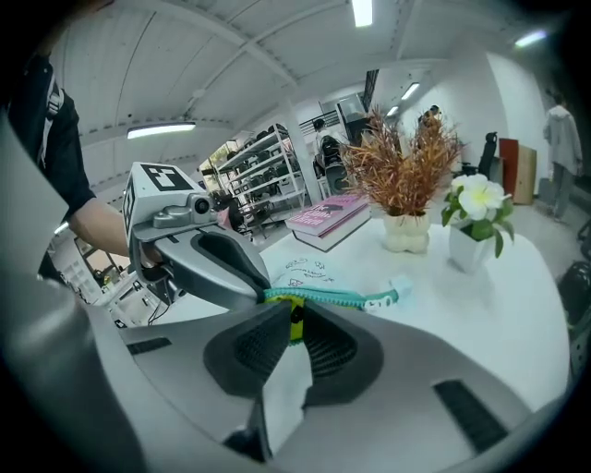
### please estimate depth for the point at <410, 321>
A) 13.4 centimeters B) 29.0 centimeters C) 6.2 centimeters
A) 13.4 centimeters

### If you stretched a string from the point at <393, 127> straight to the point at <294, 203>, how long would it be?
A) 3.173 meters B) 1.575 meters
A) 3.173 meters

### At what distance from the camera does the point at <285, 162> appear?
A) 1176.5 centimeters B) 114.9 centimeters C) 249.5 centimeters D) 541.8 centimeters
C) 249.5 centimeters

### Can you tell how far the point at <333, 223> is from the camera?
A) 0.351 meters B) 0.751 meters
A) 0.351 meters

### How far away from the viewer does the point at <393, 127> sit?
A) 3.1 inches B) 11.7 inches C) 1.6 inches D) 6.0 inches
D) 6.0 inches

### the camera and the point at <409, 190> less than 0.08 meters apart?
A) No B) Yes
A) No

